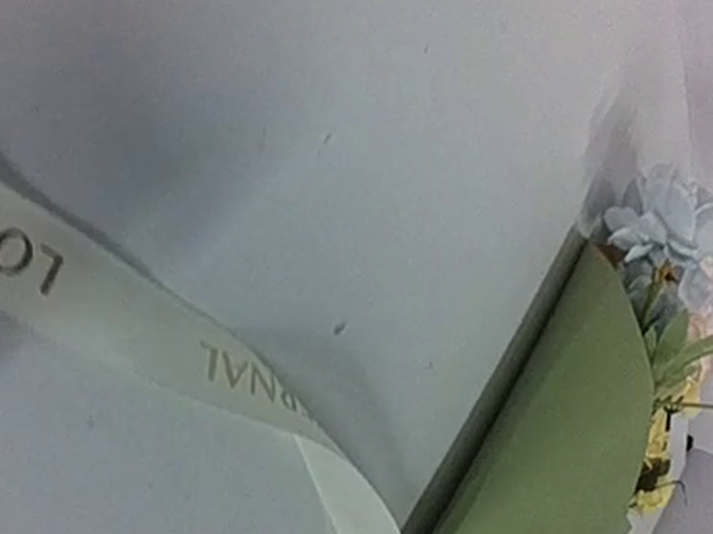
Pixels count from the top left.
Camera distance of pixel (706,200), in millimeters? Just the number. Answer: 292
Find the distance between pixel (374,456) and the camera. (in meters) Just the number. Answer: 0.244
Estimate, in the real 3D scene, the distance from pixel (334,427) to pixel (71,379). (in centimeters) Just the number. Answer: 10.3
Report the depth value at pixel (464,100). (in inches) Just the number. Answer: 9.3
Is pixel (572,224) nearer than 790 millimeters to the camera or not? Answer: Yes
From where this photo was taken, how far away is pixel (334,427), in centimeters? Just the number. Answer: 22.2
